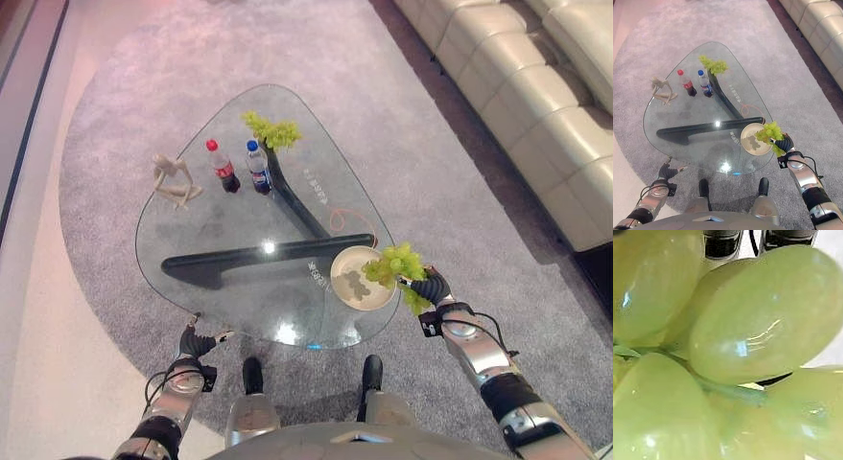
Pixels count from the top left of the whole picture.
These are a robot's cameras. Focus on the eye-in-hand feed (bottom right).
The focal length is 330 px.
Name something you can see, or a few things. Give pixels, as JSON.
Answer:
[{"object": "grapes", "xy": [711, 374]}]

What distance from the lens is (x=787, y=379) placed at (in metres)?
0.095

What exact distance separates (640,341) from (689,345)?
0.016 metres

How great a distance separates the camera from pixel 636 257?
0.297 ft

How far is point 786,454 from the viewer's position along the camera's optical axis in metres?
0.094

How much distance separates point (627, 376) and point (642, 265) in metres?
0.030

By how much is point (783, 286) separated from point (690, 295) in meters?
0.029

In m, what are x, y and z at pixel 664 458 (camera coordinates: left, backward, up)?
(0.016, -0.079, -0.028)

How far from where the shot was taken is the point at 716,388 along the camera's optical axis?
0.326 feet

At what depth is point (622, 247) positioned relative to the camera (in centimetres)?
9.1

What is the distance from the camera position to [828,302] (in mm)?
89

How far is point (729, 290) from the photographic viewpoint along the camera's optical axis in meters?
0.094

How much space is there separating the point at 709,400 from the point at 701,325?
22 mm

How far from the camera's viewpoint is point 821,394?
0.087 meters

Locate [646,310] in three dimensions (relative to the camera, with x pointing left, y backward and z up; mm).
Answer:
(23, -95, 10)
